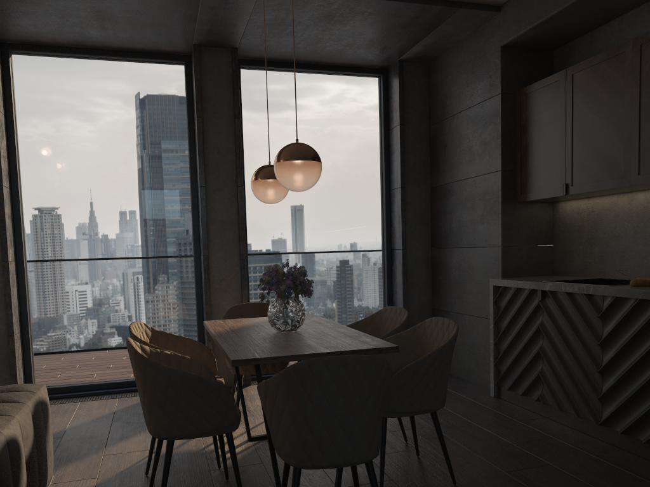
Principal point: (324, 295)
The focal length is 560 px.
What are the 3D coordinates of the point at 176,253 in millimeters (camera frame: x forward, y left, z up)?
(5161, 1365, 377)

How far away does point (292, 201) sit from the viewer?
17.8ft

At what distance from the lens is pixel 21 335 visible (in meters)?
4.78

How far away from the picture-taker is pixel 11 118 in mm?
4666

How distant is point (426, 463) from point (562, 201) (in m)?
2.51

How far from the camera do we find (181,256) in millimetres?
5176

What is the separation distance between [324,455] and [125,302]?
3.49 m

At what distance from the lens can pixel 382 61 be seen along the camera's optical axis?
5385 mm

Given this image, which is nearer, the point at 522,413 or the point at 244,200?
the point at 522,413

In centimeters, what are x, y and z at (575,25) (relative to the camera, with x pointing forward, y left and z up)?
(397, -177, 191)

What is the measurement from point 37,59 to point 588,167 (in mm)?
4445

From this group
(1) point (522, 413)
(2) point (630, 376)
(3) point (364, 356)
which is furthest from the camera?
(1) point (522, 413)

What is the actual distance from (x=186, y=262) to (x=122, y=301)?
0.66 meters

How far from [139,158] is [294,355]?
10.9ft

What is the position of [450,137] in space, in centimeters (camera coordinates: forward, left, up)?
(514, -115, 144)

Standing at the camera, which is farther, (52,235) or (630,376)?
(52,235)

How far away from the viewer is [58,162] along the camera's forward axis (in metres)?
4.82

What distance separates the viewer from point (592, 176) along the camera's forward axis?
3695 mm

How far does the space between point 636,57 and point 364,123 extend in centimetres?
272

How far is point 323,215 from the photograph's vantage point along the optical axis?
18.2 ft

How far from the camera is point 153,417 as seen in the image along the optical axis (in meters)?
2.51

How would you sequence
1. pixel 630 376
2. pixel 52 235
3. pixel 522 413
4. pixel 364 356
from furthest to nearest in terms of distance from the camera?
pixel 52 235
pixel 522 413
pixel 630 376
pixel 364 356

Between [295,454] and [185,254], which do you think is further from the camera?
[185,254]
